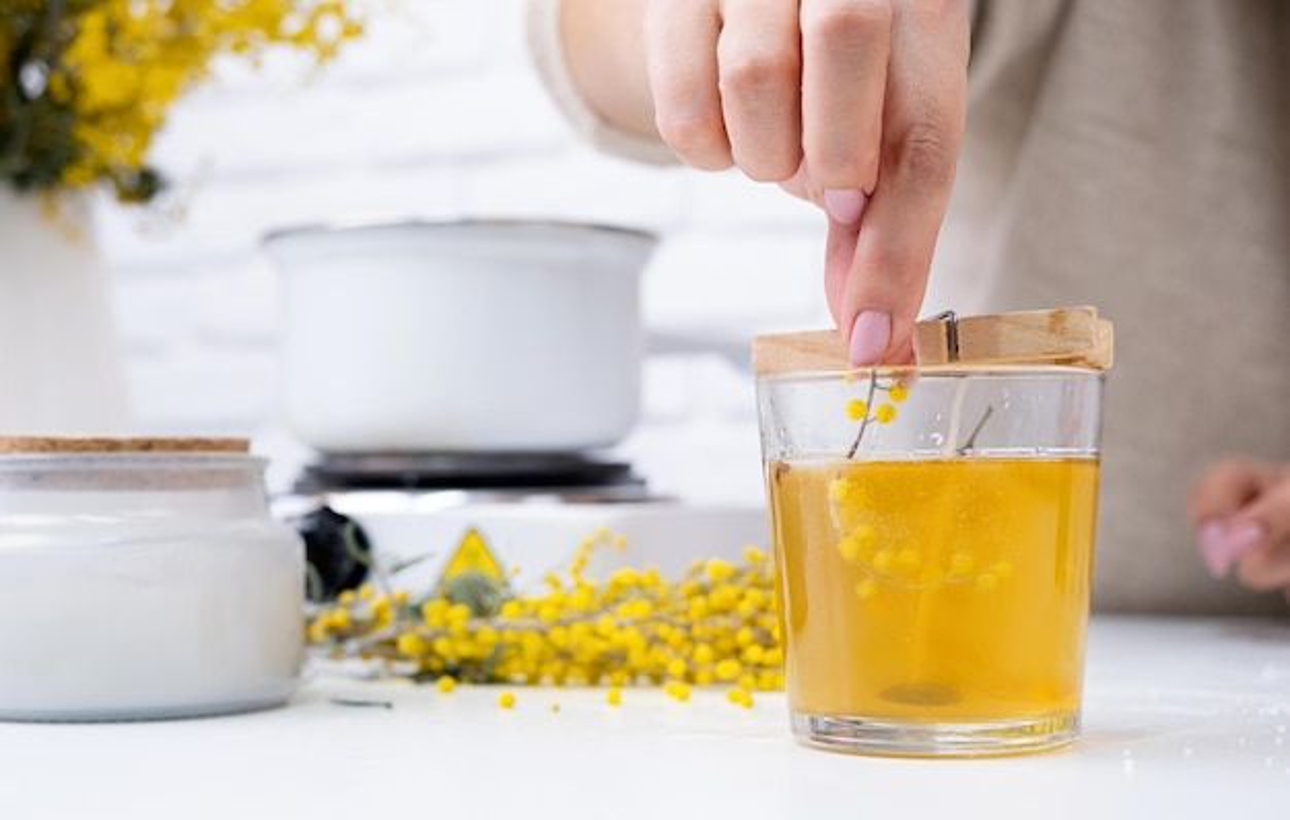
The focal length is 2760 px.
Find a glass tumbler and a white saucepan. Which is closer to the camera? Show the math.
Glass tumbler: at (934, 555), depth ≈ 66.5 cm
White saucepan: at (462, 336), depth ≈ 95.6 cm
Depths: 66.5 < 95.6
Closer to the camera: glass tumbler
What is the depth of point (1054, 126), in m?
1.051
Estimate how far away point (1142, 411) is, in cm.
107.2
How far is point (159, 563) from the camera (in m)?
0.736
